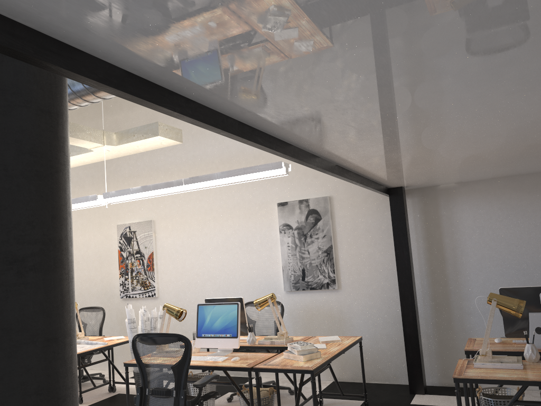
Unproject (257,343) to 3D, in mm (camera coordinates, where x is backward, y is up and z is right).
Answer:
(-4852, -1383, -134)

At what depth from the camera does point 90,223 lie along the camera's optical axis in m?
7.94

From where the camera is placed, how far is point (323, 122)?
2.48 meters

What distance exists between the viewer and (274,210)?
6395 millimetres

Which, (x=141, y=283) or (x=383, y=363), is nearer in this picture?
(x=383, y=363)

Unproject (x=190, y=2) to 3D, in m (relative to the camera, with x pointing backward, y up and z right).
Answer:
(-1.25, 0.55, -0.21)

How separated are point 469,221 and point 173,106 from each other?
14.3 ft

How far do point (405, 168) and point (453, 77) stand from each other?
2.22 metres

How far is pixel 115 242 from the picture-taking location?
7655 millimetres

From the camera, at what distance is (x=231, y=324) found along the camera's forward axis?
4.37 m

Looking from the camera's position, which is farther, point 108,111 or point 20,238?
point 108,111

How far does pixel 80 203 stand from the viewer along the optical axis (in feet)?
19.1

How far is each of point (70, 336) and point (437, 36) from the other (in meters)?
2.00

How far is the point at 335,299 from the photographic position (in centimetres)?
594

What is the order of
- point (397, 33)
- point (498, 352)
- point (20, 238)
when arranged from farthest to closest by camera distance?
1. point (498, 352)
2. point (20, 238)
3. point (397, 33)

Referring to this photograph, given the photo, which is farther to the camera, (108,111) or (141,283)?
(108,111)

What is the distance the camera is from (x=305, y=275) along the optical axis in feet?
20.0

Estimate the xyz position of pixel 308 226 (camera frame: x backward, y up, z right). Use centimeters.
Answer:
(-611, -21, 49)

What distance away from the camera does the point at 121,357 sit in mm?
7461

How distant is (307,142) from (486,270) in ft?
11.0

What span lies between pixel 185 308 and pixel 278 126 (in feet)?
16.5

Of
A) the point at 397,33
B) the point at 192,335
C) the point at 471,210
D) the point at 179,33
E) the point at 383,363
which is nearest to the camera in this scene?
the point at 179,33

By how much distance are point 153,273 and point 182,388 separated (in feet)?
12.5
